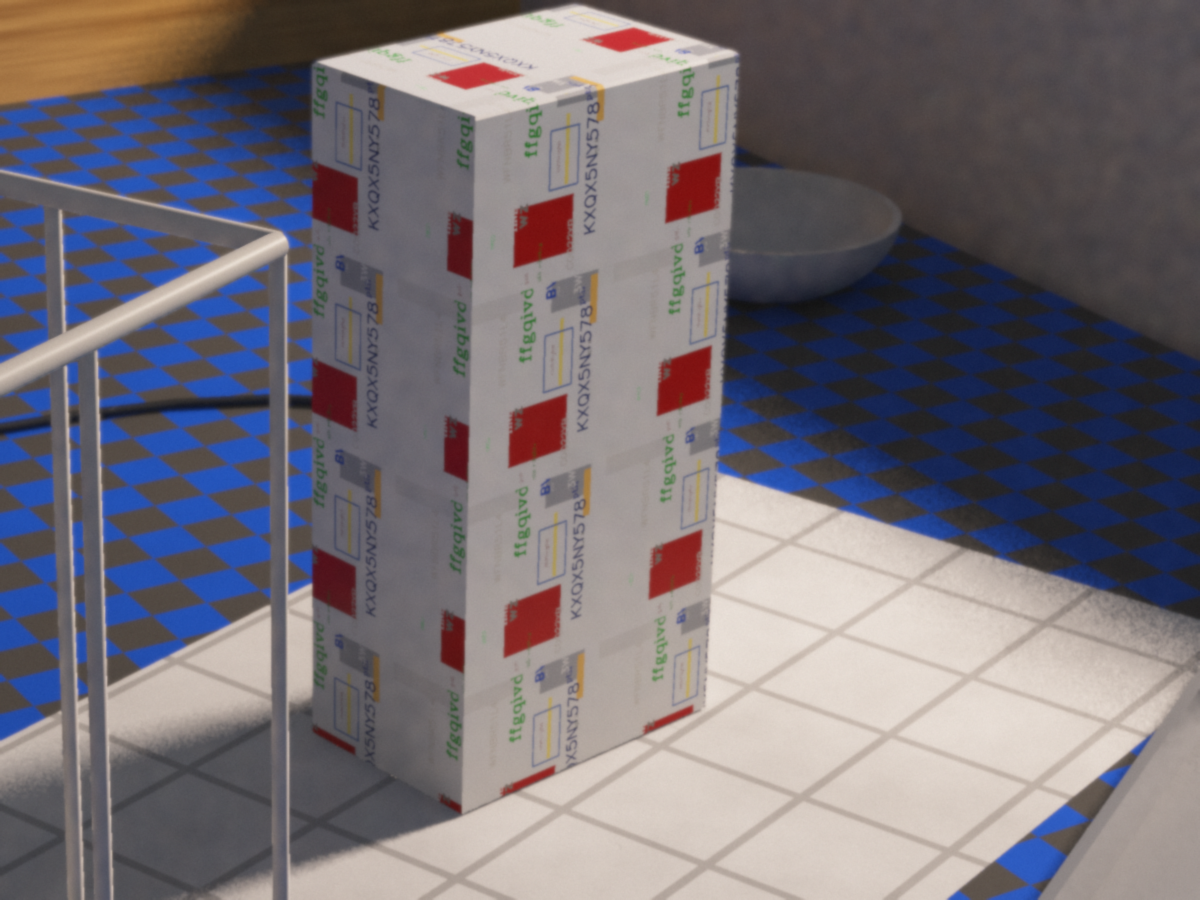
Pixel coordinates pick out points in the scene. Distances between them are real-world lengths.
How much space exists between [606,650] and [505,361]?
9.7cm

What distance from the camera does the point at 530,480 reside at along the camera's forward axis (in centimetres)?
78.4

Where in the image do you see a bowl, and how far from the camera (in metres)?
(803, 226), 1.202 metres

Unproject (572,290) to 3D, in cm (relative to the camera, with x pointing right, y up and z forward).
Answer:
(-0.7, 3.8, 77.5)

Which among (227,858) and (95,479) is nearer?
(95,479)

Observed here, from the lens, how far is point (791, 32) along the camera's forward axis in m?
1.301

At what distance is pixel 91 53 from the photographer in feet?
4.462

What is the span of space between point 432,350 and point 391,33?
0.695 meters

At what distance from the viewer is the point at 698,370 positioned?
817 mm

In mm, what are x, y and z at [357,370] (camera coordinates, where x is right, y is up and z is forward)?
(-59, 19, 789)

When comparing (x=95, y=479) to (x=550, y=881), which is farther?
(x=550, y=881)

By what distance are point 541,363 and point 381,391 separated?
4.1 centimetres

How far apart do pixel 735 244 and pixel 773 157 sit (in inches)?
5.48

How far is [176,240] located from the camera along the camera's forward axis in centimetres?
119.6

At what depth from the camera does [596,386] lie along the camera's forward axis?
0.791 metres

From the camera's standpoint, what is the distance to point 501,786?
2.663 ft

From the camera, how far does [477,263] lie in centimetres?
74.8
